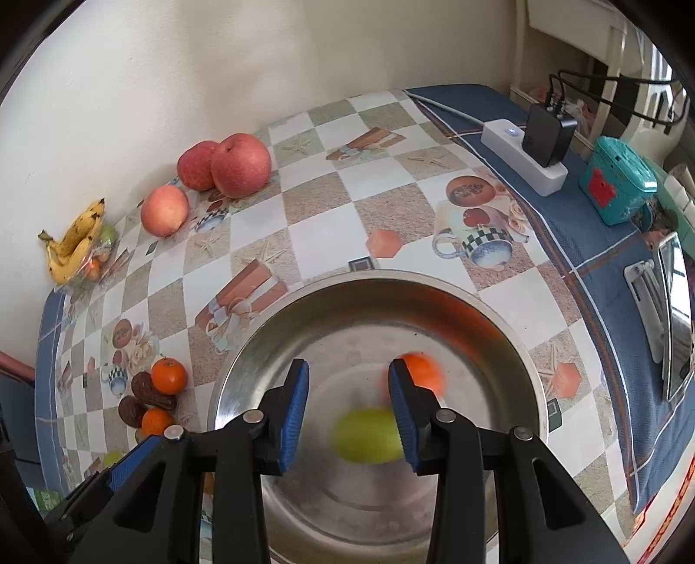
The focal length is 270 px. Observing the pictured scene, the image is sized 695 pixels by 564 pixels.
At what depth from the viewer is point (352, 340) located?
7.55 inches

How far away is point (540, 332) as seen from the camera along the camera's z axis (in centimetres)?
16.4

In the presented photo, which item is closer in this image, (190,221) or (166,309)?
(166,309)

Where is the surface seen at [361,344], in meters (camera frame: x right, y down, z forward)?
(0.011, 0.033, 0.190)

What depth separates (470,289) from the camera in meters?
0.190

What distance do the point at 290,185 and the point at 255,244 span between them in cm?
8.3

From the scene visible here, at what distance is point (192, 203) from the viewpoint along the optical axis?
1.029 ft

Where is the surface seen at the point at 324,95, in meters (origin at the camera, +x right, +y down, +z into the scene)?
(-0.034, -0.314, 0.326)

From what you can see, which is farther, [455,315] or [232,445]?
[455,315]

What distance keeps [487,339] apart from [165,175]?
50.9 cm

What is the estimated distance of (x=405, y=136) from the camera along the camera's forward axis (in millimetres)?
278

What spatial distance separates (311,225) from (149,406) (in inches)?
9.56

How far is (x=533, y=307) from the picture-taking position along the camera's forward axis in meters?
0.173

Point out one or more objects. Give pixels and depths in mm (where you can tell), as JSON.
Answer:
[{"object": "steel bowl", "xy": [434, 303], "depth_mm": 173}, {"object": "white power strip", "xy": [524, 156], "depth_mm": 206}, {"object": "phone", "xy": [676, 329]}, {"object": "green fruit", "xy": [369, 435]}, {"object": "teal box", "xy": [617, 186]}]

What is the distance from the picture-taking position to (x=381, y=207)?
22.6cm

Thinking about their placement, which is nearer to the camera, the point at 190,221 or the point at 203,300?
the point at 203,300

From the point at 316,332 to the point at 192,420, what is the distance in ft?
0.470

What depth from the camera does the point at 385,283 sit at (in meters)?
0.177
